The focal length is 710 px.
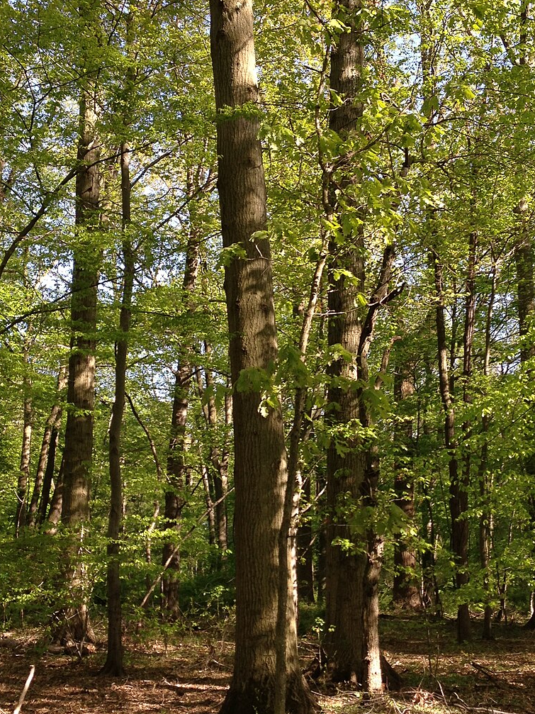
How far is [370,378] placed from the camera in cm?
331

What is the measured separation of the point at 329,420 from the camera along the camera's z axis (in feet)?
27.4

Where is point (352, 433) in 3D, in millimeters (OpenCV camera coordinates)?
(898, 804, 7436)

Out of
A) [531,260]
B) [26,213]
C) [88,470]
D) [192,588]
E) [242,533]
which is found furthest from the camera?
[192,588]

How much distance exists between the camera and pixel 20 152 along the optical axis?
8.83m

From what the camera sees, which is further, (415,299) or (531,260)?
(531,260)

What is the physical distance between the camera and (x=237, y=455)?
6.86m

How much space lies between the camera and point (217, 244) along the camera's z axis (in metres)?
15.7

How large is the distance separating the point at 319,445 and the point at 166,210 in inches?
339

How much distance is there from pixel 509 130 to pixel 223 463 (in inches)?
404

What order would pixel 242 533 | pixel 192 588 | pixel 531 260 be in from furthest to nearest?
1. pixel 192 588
2. pixel 531 260
3. pixel 242 533

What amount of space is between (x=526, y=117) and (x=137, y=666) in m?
9.91

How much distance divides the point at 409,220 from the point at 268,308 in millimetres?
1605

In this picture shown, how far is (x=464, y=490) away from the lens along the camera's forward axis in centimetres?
1139

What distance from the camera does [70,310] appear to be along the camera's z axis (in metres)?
10.2

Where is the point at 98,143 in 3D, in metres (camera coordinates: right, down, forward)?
(-2.32, -2.94, 9.86)

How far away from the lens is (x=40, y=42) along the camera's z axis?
8672 mm

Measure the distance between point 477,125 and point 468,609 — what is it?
9.21 m

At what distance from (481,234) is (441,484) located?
5399 millimetres

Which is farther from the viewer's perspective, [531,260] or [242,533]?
[531,260]

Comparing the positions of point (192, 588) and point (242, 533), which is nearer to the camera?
point (242, 533)

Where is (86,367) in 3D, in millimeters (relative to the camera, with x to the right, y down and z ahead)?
(-3071, 180, 12174)

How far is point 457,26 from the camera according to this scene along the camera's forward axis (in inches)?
394
